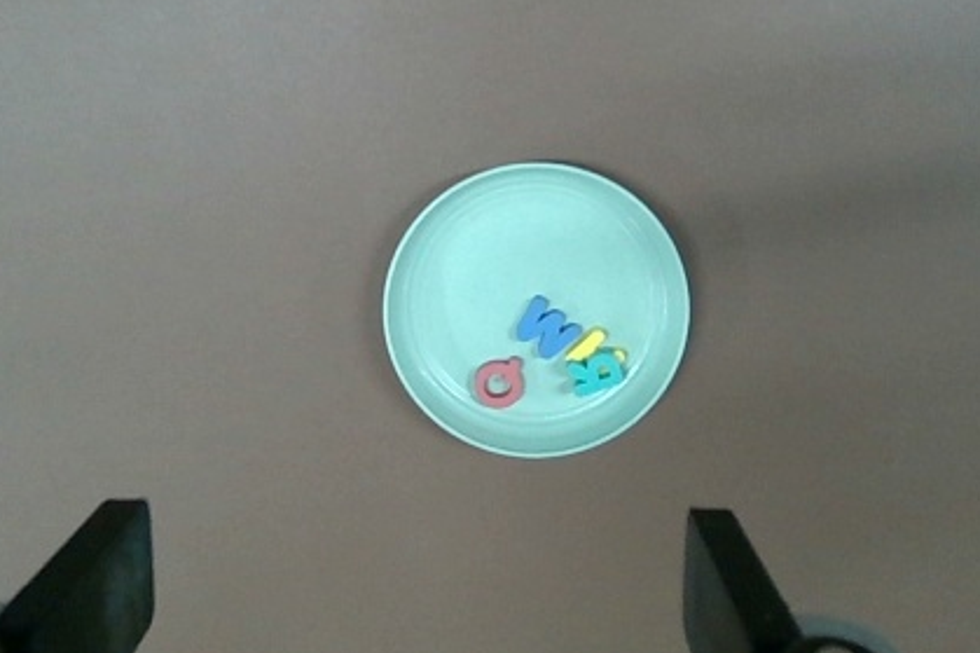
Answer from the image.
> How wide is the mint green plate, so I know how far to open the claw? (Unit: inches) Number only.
7.8
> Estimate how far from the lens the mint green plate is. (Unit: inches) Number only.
23.8
